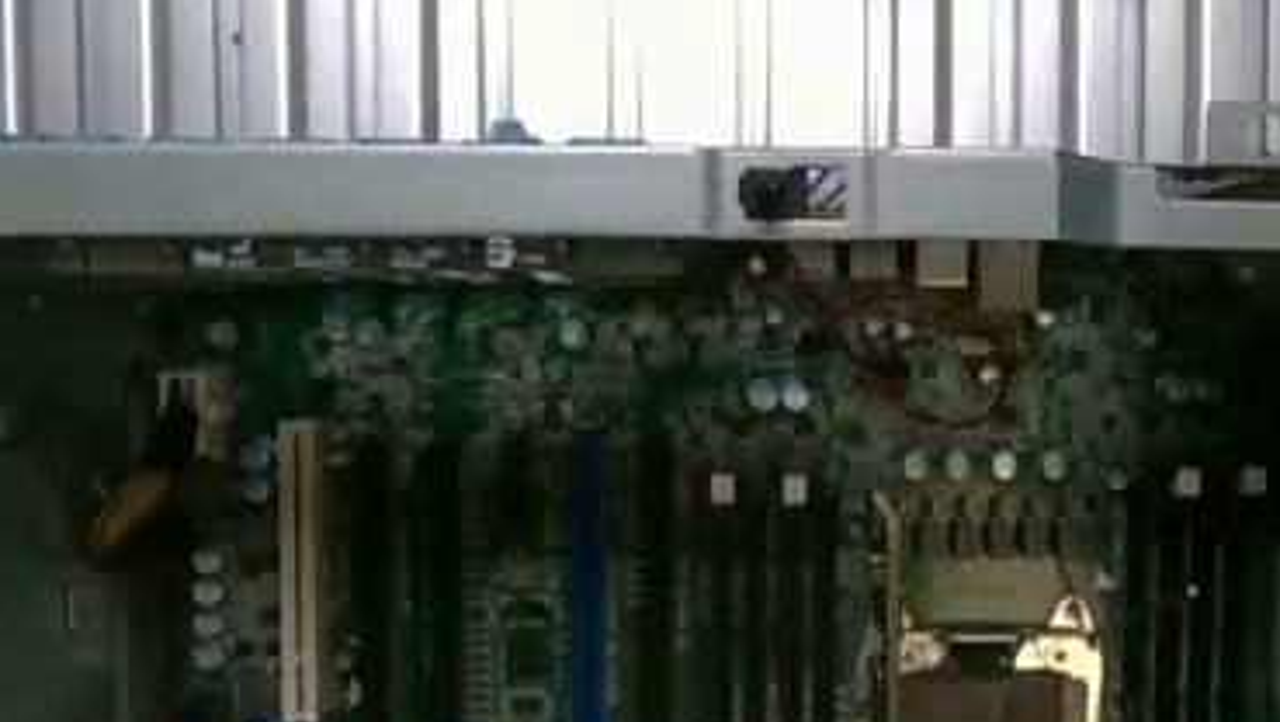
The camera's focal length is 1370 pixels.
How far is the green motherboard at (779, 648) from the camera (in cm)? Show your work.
Actual size ≈ 32.1 cm
Opposite edges: (190, 685), (1260, 618)
Size in the image = √((1260 − 190)² + (685 − 618)²) = 1072 px
Depth = focal length × actual size / size in the image = 1370 × 32.1 / 1072 = 41.0 cm
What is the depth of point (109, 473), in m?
0.354
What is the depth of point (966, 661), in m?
0.412
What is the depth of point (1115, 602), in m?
0.416
